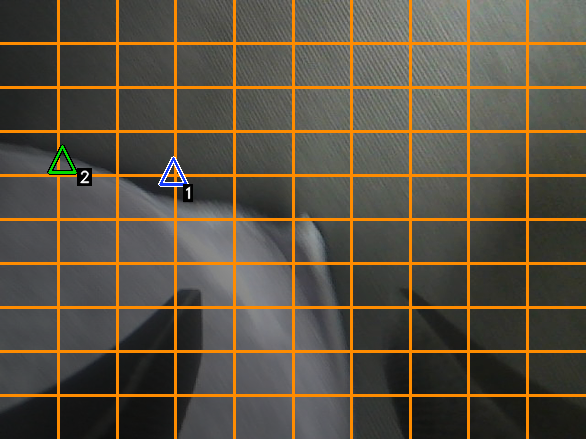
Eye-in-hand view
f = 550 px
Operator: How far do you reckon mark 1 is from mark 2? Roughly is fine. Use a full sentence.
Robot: The real-world distance between mark 1 and mark 2 is approximately 5 cm.
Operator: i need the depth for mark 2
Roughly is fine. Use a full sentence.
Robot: From where the picture was taken, mark 2 is about 24 cm away.
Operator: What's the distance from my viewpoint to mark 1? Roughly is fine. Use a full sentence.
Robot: The depth at mark 1 is 23 cm.
